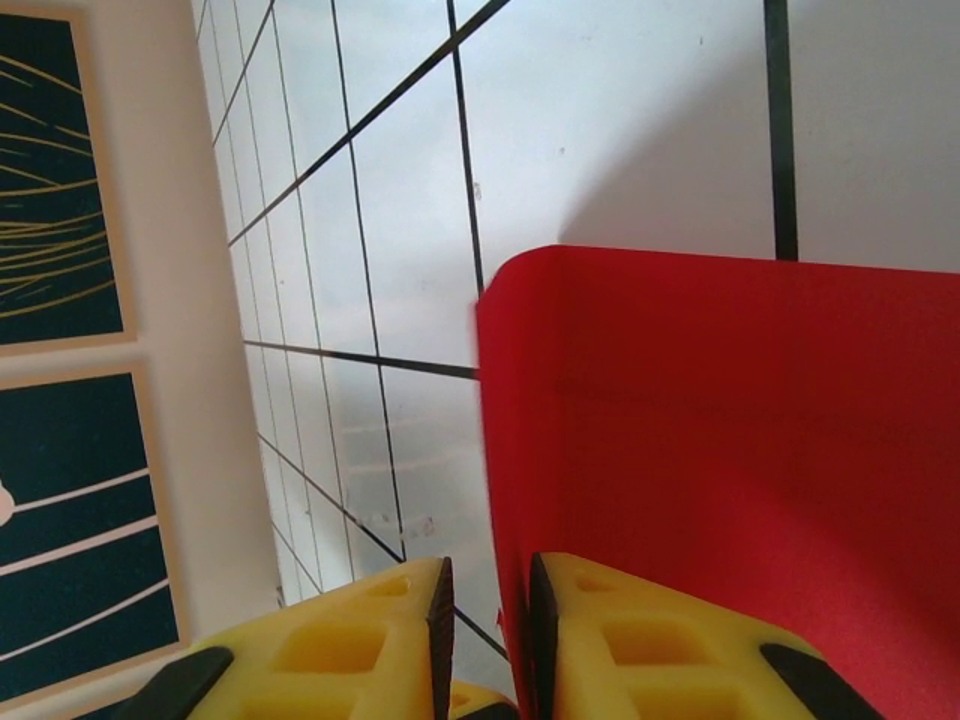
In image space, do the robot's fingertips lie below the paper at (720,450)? Yes.
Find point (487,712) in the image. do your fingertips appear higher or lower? In the image, the fingertips appear higher than point (487,712).
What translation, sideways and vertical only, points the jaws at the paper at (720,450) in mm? The offset is 43 millimetres to the right and 9 millimetres up.
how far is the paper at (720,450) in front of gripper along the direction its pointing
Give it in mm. The paper at (720,450) is 24 millimetres ahead.
